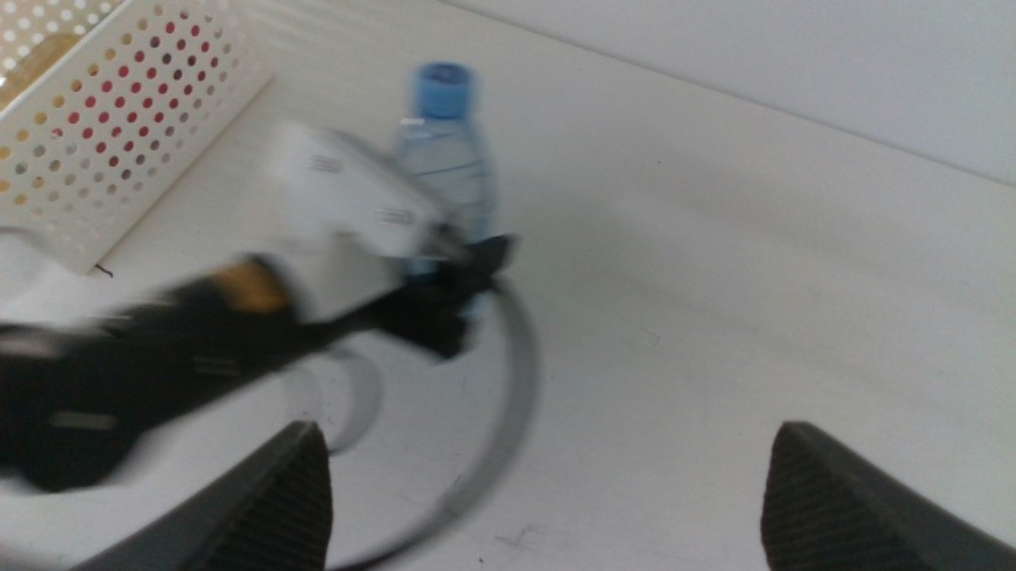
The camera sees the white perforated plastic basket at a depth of 504 mm.
